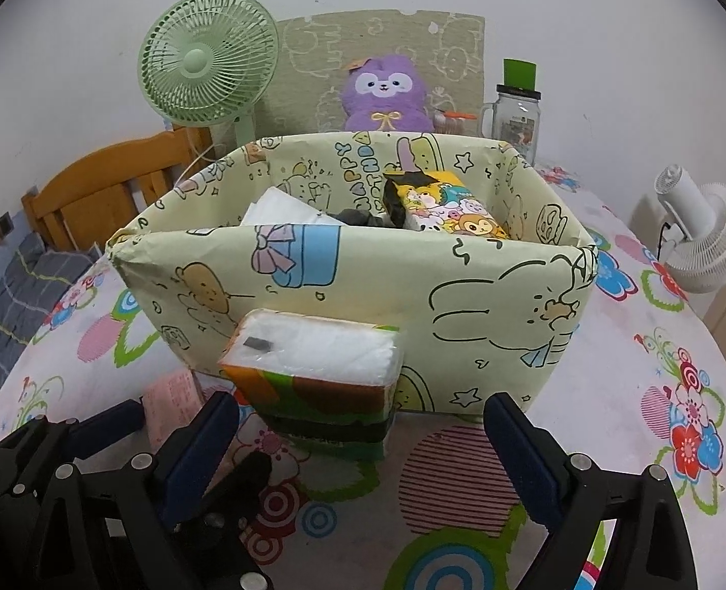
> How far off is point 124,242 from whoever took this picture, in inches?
3.9
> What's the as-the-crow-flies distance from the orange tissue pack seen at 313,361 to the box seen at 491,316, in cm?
5.5
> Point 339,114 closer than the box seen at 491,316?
no
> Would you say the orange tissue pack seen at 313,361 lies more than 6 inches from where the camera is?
no
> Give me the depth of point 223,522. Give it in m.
0.076
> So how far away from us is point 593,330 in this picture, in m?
0.175
